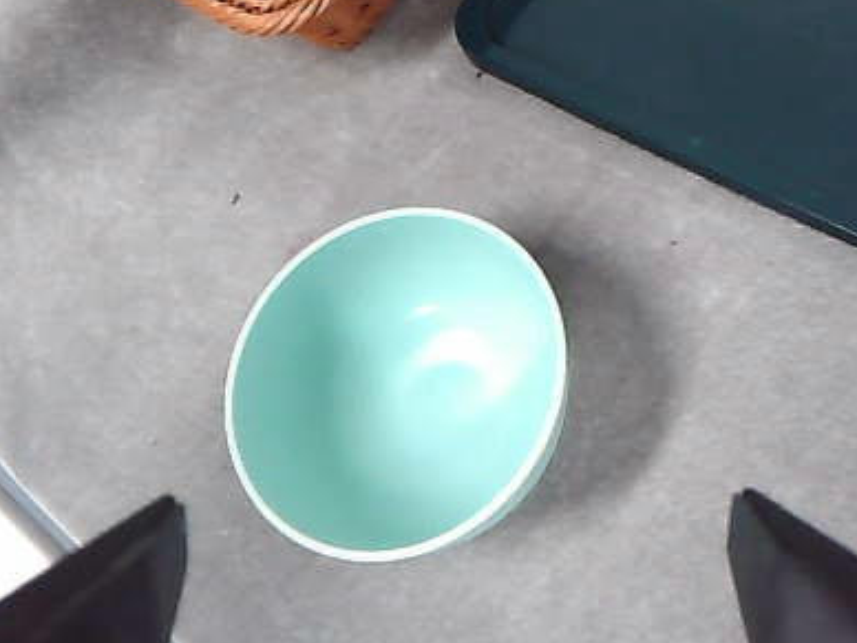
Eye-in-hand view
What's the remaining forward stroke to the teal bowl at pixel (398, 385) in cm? 23.6 centimetres
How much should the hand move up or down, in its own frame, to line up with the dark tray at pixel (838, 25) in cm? 2.8 centimetres up
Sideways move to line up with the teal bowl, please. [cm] 2.3 centimetres left
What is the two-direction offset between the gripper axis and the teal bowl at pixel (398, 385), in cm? 2.3 centimetres left and 10.1 centimetres down
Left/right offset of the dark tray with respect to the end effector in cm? 14.2 centimetres right
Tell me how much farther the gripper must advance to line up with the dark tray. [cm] 27.9 centimetres
